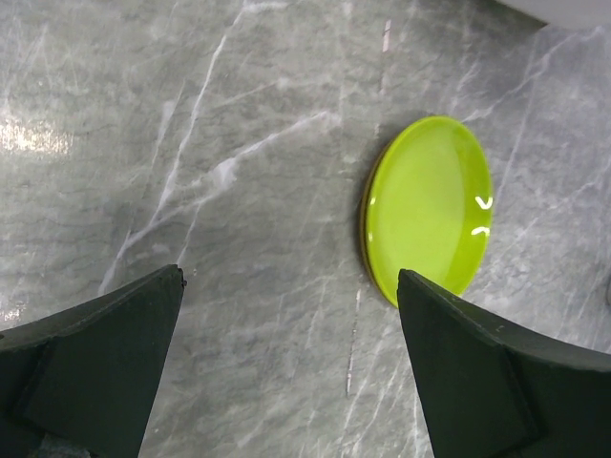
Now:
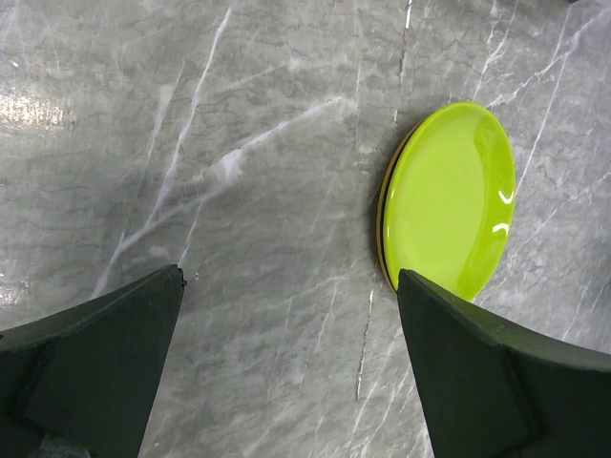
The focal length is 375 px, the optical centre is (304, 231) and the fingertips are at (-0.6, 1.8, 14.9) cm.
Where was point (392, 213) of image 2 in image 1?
[374, 218]
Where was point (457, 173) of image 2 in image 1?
[436, 181]
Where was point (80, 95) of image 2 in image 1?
[94, 110]
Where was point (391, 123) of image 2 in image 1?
[373, 135]
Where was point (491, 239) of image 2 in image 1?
[471, 242]
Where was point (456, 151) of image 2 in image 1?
[434, 160]
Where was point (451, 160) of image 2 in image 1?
[429, 169]
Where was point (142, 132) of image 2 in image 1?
[148, 141]
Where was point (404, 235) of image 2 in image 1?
[387, 238]
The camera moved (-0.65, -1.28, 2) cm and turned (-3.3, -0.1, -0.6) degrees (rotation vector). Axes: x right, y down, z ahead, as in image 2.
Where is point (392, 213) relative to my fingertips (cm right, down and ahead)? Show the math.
Match in image 1: (374, 218)
Lens distortion: small
With the camera's turn undone = (374, 218) rotated by (3.3, 0.1, 0.6) degrees = (375, 197)
Shift in x = 375 − 392 = -17 px
Pixels from centre = 375 − 304 = 71 px
Depth = (focal length × move right − pixels from centre × move ahead) / shift = (375 × (-0.65) − 71 × 2) / (-17) = (-243.75 − 142) / (-17) = -385.75 / (-17) = 22.7 cm
Right of the camera = (x − centre x) × depth / focal length = (392 − 304) × 22.7 / 375 = 5.3 cm
Down from the camera = (y − centre y) × depth / focal length = (213 − 231) × 22.7 / 375 = -1.1 cm
From the fingertips = (right, down, depth) − fingertips = (5.3, -1.1, 22.7) − (-0.6, 1.8, 14.9) = (5.9, -2.9, 7.8) cm
Between the fingers? no
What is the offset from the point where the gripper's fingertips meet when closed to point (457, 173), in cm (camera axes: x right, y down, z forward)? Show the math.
Match in image 1: (436, 181)
Lens distortion: small, but the shift is too small to rely on once the turn is undone
Estimated depth ≈ 27.9 cm
Right of the camera = (x − centre x) × depth / focal length = (457 − 304) × 27.9 / 375 = 11.4 cm
Down from the camera = (y − centre y) × depth / focal length = (173 − 231) × 27.9 / 375 = -4.3 cm
From the fingertips = (right, down, depth) − fingertips = (11.4, -4.3, 27.9) − (-0.6, 1.8, 14.9) = (12.0, -6.1, 13.0) cm
Between the fingers? no
